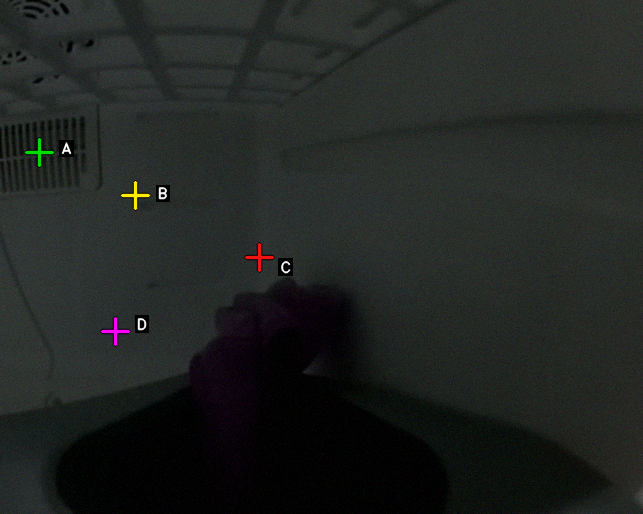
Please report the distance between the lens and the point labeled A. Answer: About 0.118m from the camera.
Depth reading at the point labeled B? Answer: Depth: 0.153m.
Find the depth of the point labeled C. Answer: Depth: 0.194m.
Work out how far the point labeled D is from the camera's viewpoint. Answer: Its depth is about 0.169m.
